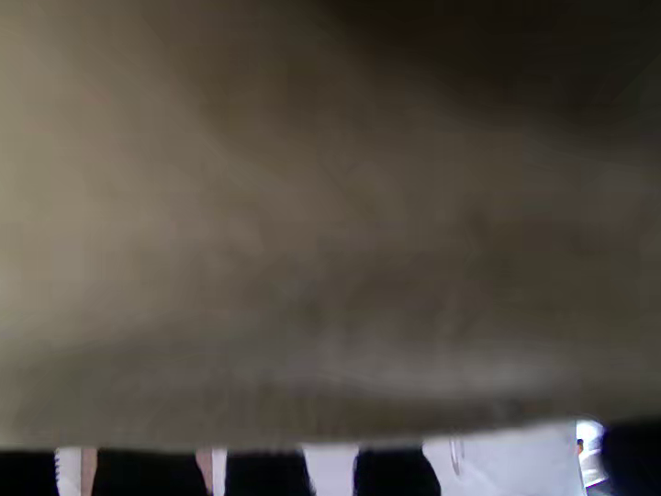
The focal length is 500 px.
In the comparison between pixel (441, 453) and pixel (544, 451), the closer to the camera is pixel (441, 453).
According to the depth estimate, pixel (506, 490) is 92.2 cm from the camera.
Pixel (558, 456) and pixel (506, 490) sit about 17.1 cm from each other.
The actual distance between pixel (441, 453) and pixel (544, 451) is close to 28.5 cm.
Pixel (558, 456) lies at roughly 102.7 cm from the camera.
